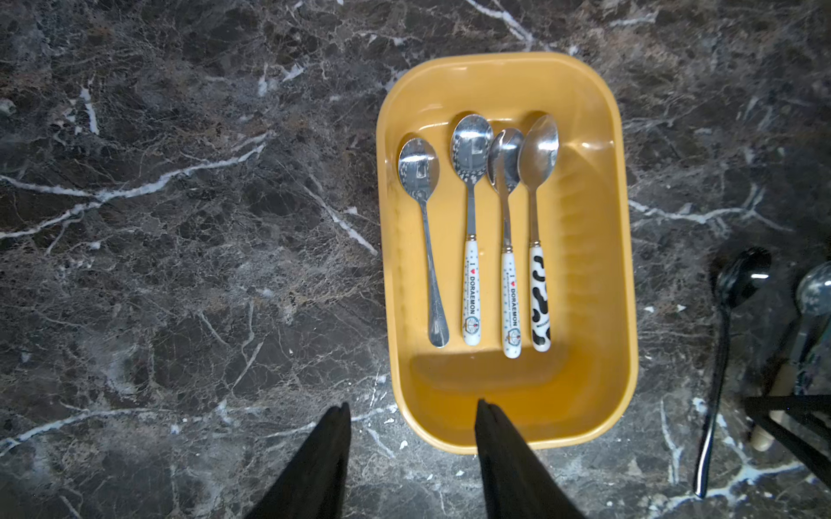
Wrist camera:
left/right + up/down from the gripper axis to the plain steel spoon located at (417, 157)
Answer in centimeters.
Aligning the claw with the plain steel spoon located at (417, 157) in the tool frame takes 0.7 cm right and 4.6 cm up.

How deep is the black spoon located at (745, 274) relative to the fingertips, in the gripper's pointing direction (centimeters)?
The black spoon located at (745, 274) is 15.1 cm ahead.

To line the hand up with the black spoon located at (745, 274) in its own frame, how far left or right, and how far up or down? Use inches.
The in-plane displacement from the gripper axis to the black spoon located at (745, 274) amounts to 11.4 in right and 1.6 in down.

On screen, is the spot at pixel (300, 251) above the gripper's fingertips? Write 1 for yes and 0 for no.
1.

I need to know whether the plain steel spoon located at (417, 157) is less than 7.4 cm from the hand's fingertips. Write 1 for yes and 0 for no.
0

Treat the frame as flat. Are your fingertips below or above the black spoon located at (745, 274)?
In the frame, the fingertips are below the black spoon located at (745, 274).

